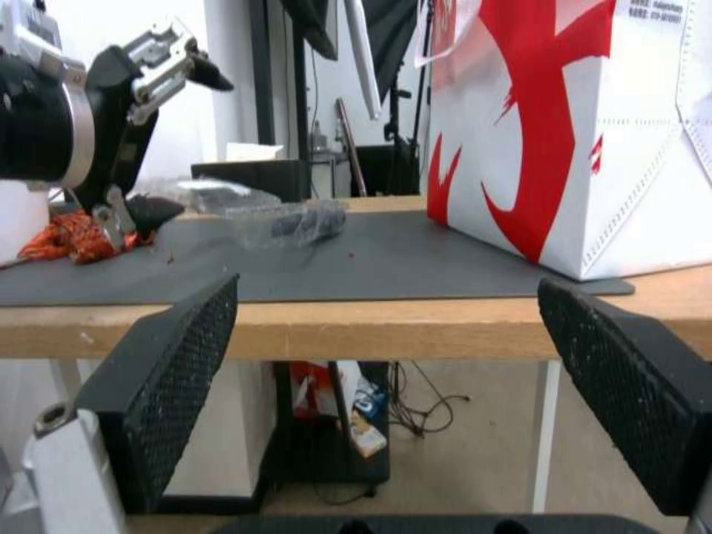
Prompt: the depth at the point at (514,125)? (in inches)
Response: Approximately 13.5 inches.

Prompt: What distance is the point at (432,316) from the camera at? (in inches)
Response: Its depth is about 10.3 inches.

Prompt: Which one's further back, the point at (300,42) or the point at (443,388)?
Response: The point at (443,388) is further.

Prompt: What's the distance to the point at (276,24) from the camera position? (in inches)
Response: It's about 43.5 inches away.

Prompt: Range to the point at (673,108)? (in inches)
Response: The point at (673,108) sits about 11.6 inches away.

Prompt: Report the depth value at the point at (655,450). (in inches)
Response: Around 3.0 inches.

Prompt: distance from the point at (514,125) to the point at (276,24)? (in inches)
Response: That's roughly 38.5 inches.

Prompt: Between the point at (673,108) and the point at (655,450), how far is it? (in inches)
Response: It comes to 12.6 inches.

